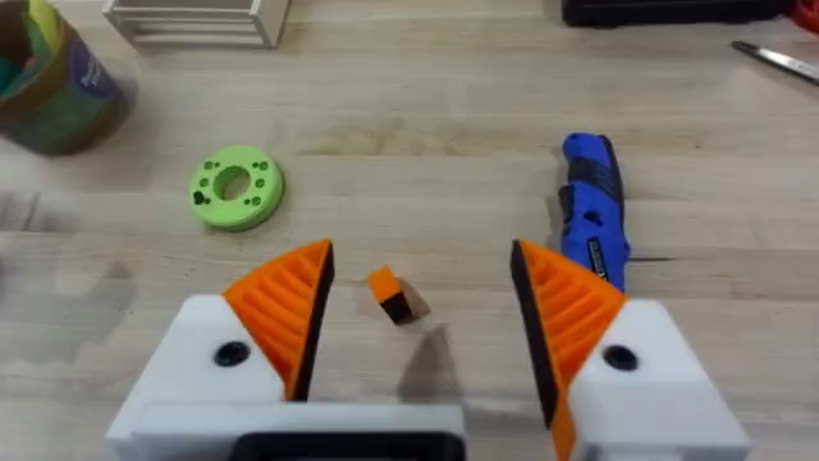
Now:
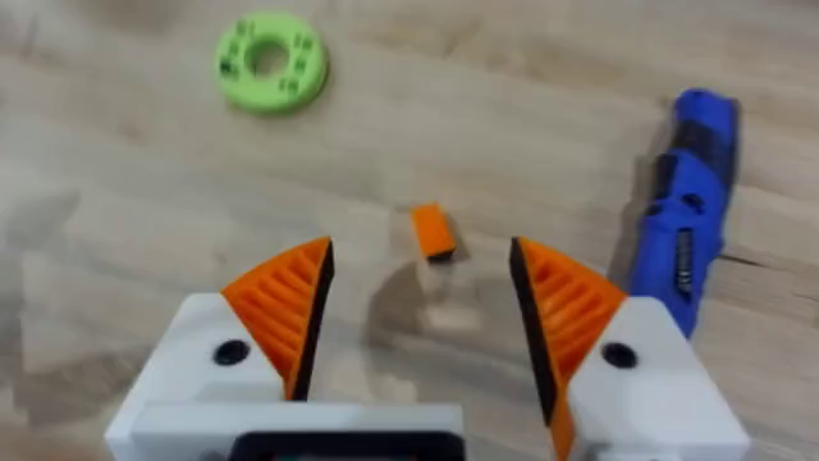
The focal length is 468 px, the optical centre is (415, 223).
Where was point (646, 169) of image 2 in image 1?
[556, 204]
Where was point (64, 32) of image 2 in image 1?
[62, 200]
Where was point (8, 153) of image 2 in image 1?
[16, 308]
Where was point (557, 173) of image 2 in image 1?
[485, 223]
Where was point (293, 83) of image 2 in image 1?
[256, 197]
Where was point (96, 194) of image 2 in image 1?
[96, 326]
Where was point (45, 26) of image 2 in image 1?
[46, 198]
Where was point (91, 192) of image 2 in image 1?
[91, 326]
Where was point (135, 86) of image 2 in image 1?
[124, 229]
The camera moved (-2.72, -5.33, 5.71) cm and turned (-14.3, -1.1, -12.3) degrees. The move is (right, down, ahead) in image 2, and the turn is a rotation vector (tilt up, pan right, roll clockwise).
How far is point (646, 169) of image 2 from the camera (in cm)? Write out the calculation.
Match in image 1: (556, 204)
Lens distortion: small
Without the rotation = (556, 204) rotated by (14.3, 1.1, 12.3) degrees = (585, 117)
Disparity in x = 585 - 646 = -61 px
Pixels from centre = 585 - 415 = 170 px
Depth = (focal length * move right - pixels from centre * move ahead) / disparity = (468 * (-2.72) - 170 * 5.71) / (-61) = (-1272.96 - 970.7) / (-61) = -2243.66 / (-61) = 36.8 cm
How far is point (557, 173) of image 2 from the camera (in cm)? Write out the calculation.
Match in image 1: (485, 223)
Lens distortion: small
Without the rotation = (485, 223) rotated by (14.3, 1.1, 12.3) degrees = (507, 121)
Disparity in y = 121 - 173 = -52 px
Pixels from centre = 121 - 223 = -102 px
Depth = (focal length * move down - pixels from centre * move ahead) / disparity = (468 * (-5.33) - (-102) * 5.71) / (-52) = (-2494.44 - (-582.42)) / (-52) = -1912.02 / (-52) = 36.8 cm
